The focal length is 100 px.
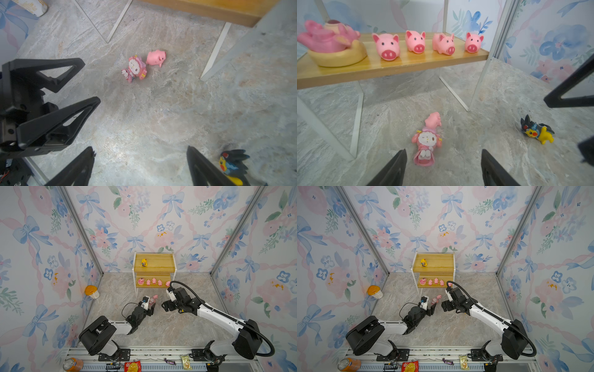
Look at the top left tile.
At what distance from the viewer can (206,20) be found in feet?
0.861

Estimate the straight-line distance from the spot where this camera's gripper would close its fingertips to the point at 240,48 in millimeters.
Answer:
145

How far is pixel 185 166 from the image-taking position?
8.34 inches

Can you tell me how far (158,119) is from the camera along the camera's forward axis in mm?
241

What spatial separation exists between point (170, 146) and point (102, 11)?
0.429 meters

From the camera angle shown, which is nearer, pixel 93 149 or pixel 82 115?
pixel 82 115

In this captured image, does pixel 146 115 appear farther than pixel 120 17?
No

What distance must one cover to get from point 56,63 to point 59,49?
28.7cm

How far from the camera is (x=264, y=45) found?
0.223m

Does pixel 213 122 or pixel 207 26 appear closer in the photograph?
pixel 213 122

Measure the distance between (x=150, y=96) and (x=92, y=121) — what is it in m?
0.167

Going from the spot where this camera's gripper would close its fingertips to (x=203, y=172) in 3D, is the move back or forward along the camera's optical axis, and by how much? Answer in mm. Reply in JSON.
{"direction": "back", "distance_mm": 23}

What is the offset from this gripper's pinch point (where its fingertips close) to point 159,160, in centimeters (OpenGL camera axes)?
(3.8, -8.4, -12.9)

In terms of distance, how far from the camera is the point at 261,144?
0.632 ft

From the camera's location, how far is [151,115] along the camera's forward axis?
0.811ft

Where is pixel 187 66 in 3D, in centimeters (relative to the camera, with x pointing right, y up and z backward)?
(10.9, 6.0, -25.1)

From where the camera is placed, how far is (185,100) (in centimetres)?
23.7

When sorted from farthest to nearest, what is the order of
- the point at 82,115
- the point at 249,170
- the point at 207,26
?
the point at 207,26, the point at 249,170, the point at 82,115

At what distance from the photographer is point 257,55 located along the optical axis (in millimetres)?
222

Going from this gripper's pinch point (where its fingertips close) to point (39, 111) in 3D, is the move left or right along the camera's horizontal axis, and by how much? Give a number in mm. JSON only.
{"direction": "left", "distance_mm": 144}

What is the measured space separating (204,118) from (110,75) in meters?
0.255

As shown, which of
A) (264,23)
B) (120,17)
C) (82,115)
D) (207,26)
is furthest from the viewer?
(120,17)

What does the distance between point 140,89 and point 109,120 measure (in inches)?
4.25

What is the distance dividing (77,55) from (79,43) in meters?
0.043

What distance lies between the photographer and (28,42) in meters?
0.408

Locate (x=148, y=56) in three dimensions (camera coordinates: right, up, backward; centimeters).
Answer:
(1.5, 8.4, -25.6)

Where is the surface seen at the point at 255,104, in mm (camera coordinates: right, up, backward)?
(226, -21, -206)
